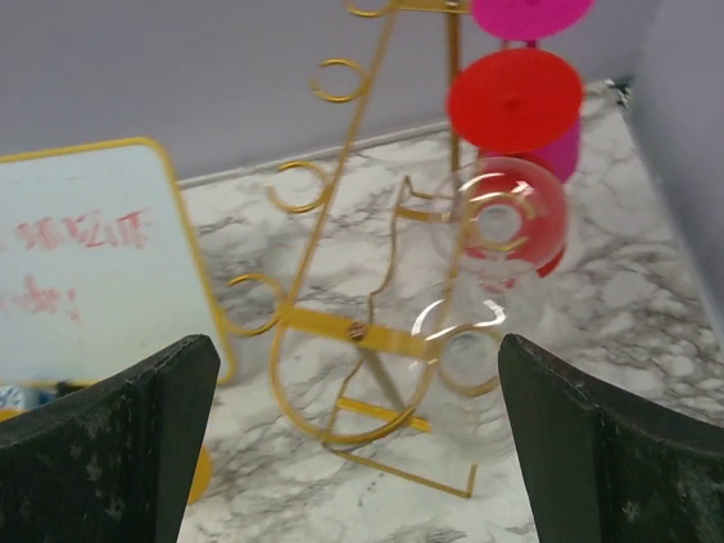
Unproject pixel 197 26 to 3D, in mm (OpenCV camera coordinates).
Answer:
(-174, -259, 536)

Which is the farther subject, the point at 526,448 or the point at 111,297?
the point at 111,297

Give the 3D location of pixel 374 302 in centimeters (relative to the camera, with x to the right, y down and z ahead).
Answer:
(1.5, 3.8, 61.7)

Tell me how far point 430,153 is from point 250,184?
0.261 metres

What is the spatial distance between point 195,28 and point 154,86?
100 mm

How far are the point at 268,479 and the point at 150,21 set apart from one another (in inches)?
19.74

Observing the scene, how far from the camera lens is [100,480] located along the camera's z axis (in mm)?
88

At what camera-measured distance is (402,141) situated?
2.332 feet

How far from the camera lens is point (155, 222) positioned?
1.652 ft

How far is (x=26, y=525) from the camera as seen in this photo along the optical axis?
0.228 feet

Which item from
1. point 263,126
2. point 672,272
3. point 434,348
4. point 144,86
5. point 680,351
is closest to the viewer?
point 434,348

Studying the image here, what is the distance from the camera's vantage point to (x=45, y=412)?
0.089 m

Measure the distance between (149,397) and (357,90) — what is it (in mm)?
585

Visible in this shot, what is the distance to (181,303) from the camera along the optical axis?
1.779 ft

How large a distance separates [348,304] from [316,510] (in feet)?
0.770

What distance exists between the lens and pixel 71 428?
0.082 meters

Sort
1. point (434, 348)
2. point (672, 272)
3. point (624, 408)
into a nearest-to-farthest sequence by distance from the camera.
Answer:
1. point (624, 408)
2. point (434, 348)
3. point (672, 272)

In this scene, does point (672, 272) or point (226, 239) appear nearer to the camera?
point (672, 272)

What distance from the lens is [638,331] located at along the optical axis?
1.761 feet

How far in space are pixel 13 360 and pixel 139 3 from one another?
450mm

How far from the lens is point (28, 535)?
7.0cm

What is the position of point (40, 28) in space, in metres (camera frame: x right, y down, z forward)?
(-0.321, -0.242, 0.509)
